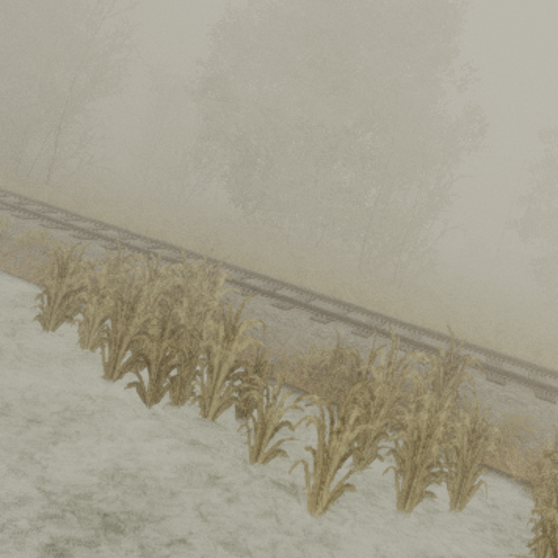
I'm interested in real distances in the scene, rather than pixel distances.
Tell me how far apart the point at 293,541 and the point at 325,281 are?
1335 centimetres

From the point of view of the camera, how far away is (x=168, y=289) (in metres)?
9.80

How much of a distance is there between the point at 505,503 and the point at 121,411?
5723mm

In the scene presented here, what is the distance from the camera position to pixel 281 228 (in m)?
25.3

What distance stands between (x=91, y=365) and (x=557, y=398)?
8.88 meters

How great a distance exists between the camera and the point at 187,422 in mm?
7843

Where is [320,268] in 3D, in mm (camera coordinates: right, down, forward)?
(1874, -504, 21258)

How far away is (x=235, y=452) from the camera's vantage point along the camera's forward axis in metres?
7.33

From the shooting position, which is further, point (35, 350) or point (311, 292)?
point (311, 292)

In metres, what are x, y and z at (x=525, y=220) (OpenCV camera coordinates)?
(15.39, -3.67, 29.15)

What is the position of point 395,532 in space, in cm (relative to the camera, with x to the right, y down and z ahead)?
(147, 306, 628)

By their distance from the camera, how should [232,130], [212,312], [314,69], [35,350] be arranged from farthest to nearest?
1. [232,130]
2. [314,69]
3. [212,312]
4. [35,350]

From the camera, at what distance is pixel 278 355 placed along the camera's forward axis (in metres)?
9.94

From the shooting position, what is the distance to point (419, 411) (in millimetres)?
7058

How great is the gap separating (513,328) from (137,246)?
13.8m

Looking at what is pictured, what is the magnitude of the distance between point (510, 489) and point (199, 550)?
485 centimetres

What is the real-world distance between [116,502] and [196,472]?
1081 mm

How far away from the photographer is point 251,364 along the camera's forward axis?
7.80 m

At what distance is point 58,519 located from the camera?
5.48 meters

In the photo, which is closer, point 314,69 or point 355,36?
point 314,69

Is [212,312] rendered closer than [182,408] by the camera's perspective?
No

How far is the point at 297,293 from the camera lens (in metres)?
13.8

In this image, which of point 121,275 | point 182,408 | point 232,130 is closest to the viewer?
point 182,408
